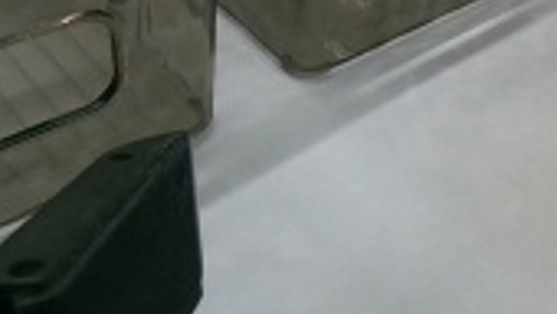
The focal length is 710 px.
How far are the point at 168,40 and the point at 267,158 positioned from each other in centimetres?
5.3

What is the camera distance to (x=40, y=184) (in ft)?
0.663

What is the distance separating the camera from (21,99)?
0.238 metres

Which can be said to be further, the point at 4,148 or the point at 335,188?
the point at 335,188

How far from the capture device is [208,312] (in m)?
0.193

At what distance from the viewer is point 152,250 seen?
3.46 inches

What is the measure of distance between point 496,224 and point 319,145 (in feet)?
0.206

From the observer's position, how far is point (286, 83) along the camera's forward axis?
0.255 metres

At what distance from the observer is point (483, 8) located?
0.975ft

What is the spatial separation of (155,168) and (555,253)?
0.525 feet

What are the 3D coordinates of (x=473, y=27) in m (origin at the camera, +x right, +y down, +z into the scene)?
(0.082, -0.054, 0.287)

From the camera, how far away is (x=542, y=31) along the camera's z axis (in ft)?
0.953

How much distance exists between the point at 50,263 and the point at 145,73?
5.20 inches

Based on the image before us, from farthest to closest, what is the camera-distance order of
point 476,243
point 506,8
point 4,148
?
point 506,8 > point 476,243 > point 4,148

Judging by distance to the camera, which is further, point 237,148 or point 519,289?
point 237,148

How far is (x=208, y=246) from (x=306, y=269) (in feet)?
0.092

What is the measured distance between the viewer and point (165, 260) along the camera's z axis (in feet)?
0.300

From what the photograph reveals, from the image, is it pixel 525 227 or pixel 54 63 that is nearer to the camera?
pixel 525 227

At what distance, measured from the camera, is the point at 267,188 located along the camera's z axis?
0.729ft

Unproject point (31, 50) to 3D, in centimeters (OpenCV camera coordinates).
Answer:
(-8.1, -3.6, 25.4)

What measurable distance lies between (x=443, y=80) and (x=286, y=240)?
9.6 cm

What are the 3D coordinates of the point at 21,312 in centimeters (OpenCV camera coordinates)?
(-2.2, 1.4, 6.8)

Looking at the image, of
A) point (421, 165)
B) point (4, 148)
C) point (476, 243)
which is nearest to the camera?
point (4, 148)
